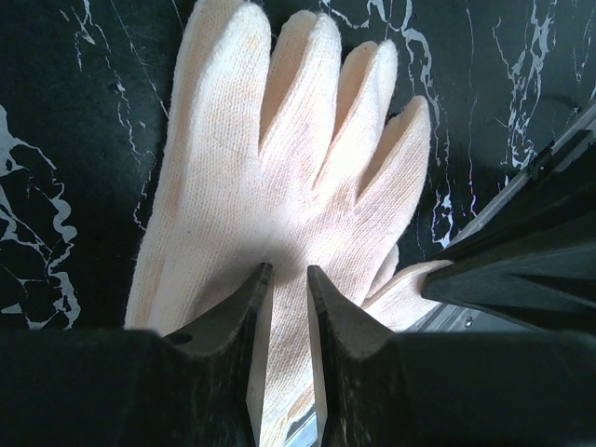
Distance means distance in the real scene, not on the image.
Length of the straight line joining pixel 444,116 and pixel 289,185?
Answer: About 4.9 in
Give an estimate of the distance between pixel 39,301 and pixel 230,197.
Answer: About 2.6 in
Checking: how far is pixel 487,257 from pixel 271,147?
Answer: About 4.0 in
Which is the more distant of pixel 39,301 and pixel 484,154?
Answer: Pixel 484,154
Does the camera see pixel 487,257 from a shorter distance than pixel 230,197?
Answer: No
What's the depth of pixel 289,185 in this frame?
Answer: About 5.4 in
